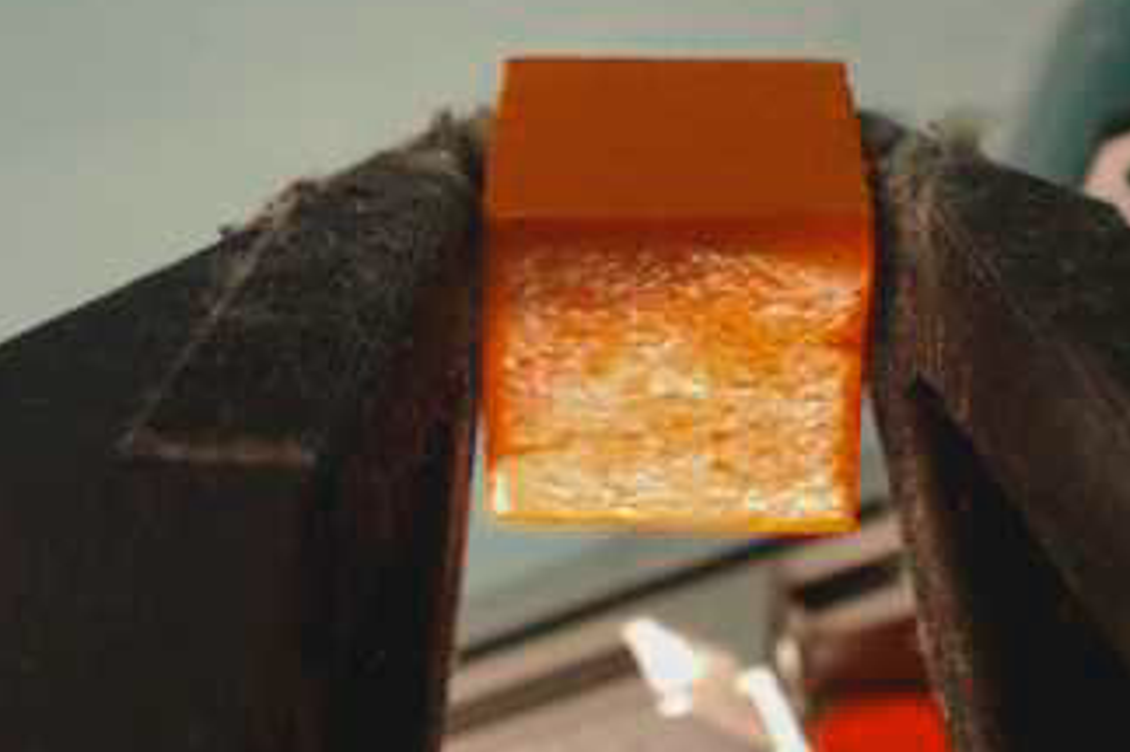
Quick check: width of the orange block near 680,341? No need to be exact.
0.02 m
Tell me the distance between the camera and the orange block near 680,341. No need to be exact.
0.13 m
